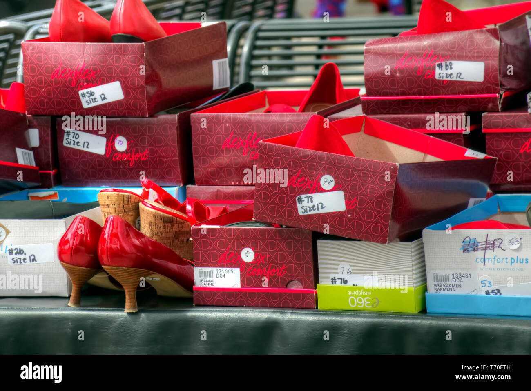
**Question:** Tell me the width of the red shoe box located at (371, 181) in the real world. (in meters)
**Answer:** roughly 0.18 m

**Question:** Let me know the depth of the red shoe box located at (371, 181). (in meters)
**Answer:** Estimated at 1.24 m.

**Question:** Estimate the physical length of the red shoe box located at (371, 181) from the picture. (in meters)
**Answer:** around 0.33 m

